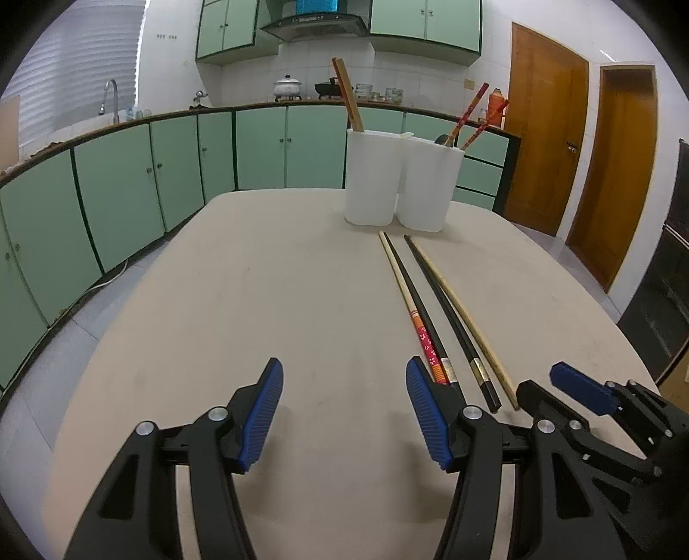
Prompt: Does pixel (186,351) appear closer to the camera than pixel (514,154) in this picture?
Response: Yes

Prompt: Range to pixel (221,151)? No need to be exact.
Response: 1.6 m

Prompt: whether pixel (159,365) is farther from the viewer than pixel (405,97)
Response: No

Prompt: farther from camera: pixel (187,189) than pixel (225,300)?
Response: Yes

Prompt: Find the distance between pixel (514,154) and pixel (186,351). No need to be exact.
Response: 2.0 m

